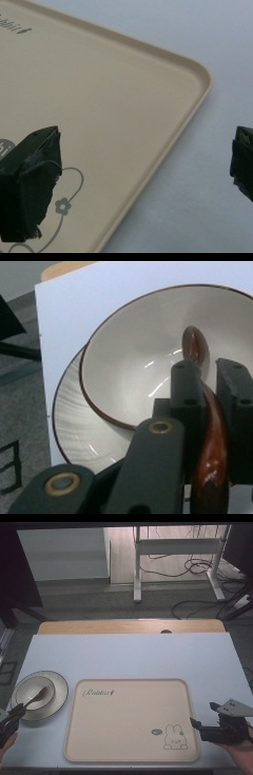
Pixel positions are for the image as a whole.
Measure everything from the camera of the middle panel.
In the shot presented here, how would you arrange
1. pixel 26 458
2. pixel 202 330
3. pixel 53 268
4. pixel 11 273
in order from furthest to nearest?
pixel 11 273 > pixel 26 458 > pixel 53 268 > pixel 202 330

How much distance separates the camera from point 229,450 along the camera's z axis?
0.08 m

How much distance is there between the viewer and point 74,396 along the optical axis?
0.766 feet

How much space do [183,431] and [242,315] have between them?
133 millimetres

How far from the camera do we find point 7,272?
1.73 metres

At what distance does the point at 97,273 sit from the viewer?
412 mm

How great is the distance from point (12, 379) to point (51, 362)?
4.018 ft

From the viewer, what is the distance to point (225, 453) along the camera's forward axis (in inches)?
3.12

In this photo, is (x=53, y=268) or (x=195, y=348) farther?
(x=53, y=268)

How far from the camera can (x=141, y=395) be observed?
0.22m

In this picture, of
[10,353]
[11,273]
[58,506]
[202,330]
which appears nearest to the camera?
[58,506]

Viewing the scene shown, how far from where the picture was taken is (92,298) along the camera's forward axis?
1.233 ft

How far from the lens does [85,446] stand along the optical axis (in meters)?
0.21

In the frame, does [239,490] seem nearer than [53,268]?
Yes

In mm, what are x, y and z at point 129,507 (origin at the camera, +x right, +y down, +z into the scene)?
(1, 22, 54)

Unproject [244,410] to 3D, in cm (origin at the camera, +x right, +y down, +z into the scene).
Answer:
(3.3, 0.7, 7.9)

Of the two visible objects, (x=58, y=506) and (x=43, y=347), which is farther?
(x=43, y=347)

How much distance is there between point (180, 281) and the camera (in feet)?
1.12

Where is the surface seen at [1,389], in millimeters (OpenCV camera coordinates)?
(-543, 10, 1448)

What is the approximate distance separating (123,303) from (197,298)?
0.16 m

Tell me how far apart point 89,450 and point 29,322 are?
1631 mm

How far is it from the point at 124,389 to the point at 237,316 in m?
0.09
